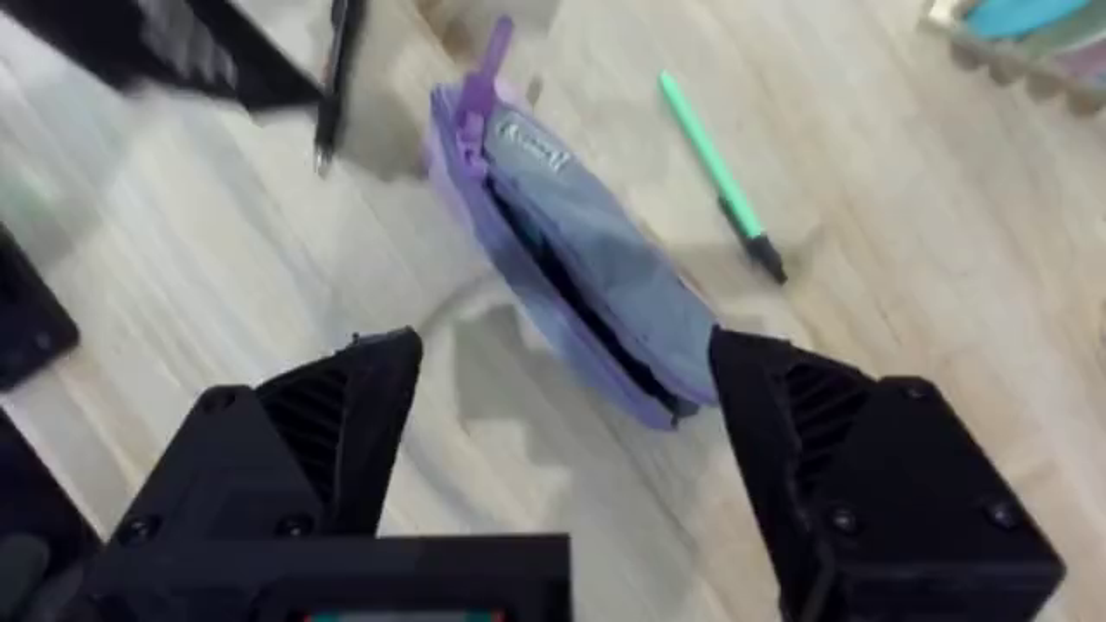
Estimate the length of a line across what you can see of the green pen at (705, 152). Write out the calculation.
Real size ~ 14.4 cm
Opposite edges: (661, 74), (780, 282)
Size in pixels = sqrt((780 - 661)**2 + (282 - 74)**2) = 240 px
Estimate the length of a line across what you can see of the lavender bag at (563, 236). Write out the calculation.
Real size ~ 20.1 cm
Opposite edges: (462, 89), (687, 414)
Size in pixels = sqrt((687 - 462)**2 + (414 - 89)**2) = 395 px
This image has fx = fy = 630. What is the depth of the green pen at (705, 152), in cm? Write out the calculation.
Depth = focal length * real size / size in pixels = 630 * 14.4 / 240 = 37.8 cm
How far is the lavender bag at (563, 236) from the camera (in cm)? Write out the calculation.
Depth = focal length * real size / size in pixels = 630 * 20.1 / 395 = 32.1 cm
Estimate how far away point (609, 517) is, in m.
0.40
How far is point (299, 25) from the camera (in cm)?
37.8
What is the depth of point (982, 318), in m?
0.39
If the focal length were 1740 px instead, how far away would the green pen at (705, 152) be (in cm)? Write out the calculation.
Depth = focal length * real size / size in pixels = 1740 * 14.4 / 240 = 104.4 cm
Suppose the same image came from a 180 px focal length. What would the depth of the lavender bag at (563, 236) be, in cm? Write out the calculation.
Depth = focal length * real size / size in pixels = 180 * 20.1 / 395 = 9.2 cm
